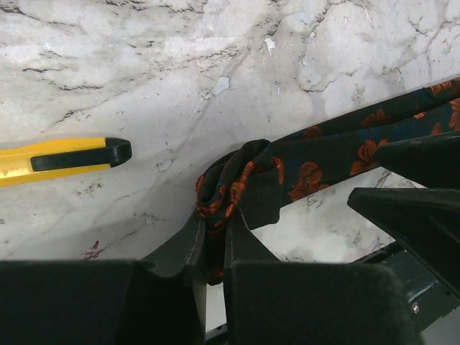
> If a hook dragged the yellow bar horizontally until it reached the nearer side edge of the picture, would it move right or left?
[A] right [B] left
B
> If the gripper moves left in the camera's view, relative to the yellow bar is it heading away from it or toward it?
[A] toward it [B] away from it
A
